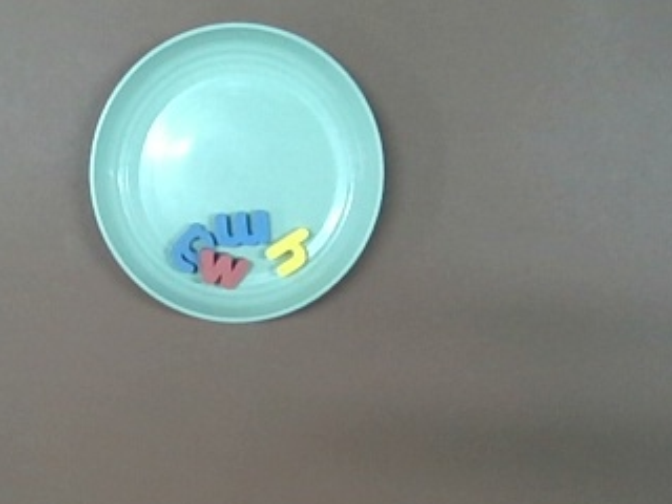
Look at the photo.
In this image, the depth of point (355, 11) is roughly 58.0 centimeters.
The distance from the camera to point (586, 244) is 61.0 centimeters.
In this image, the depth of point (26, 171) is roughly 56.4 centimeters.
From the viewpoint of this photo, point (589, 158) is 60.5 centimeters away.
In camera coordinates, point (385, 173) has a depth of 59.1 centimeters.
